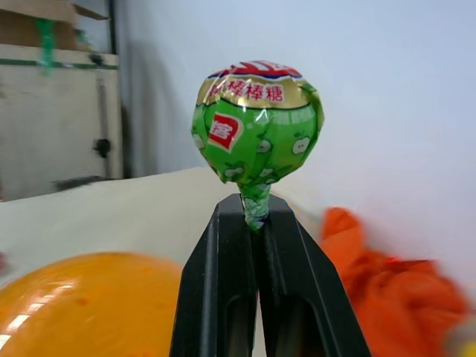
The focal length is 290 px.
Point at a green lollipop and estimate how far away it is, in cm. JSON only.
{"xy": [258, 115], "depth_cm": 6.2}
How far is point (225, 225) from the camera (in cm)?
7.2
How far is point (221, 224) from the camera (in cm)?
7.3
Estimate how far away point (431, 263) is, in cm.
48.1
